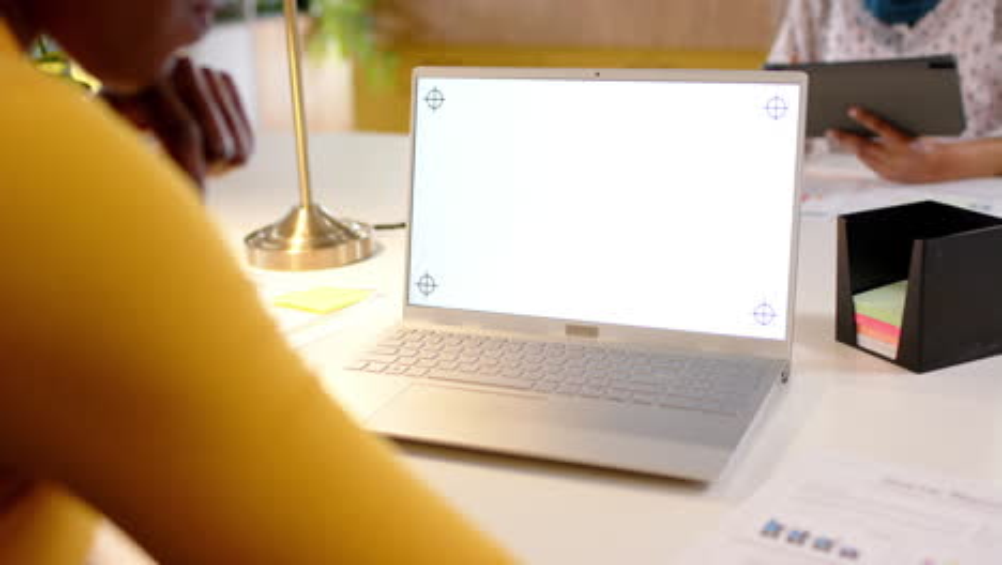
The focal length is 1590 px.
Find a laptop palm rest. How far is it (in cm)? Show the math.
Pixel: (564, 429)
Edges: (380, 411), (731, 450)
Size in the image = √((731 − 380)² + (450 − 411)²) = 353 px
Real size ≈ 24.1 cm
Distance = focal length × real size / size in the image = 1590 × 24.1 / 353 = 108.6 cm
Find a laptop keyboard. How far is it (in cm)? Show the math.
Pixel: (566, 371)
Edges: (347, 367), (754, 388)
Size in the image = √((754 − 347)² + (388 − 367)²) = 408 px
Real size ≈ 30.0 cm
Distance = focal length × real size / size in the image = 1590 × 30.0 / 408 = 116.9 cm
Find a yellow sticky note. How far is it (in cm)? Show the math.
Pixel: (322, 300)
Edges: (275, 302), (371, 292)
Size in the image = √((371 − 275)² + (302 − 292)²) = 97 px
Real size ≈ 8.6 cm
Distance = focal length × real size / size in the image = 1590 × 8.6 / 97 = 141.0 cm
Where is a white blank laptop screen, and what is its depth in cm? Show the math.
Pixel: (604, 202)
Edges: (416, 189), (788, 210)
Size in the image = √((788 − 416)² + (210 − 189)²) = 373 px
Real size ≈ 28.8 cm
Distance = focal length × real size / size in the image = 1590 × 28.8 / 373 = 122.8 cm
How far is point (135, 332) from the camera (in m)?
0.72
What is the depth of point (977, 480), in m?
1.03
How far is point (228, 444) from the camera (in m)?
0.75
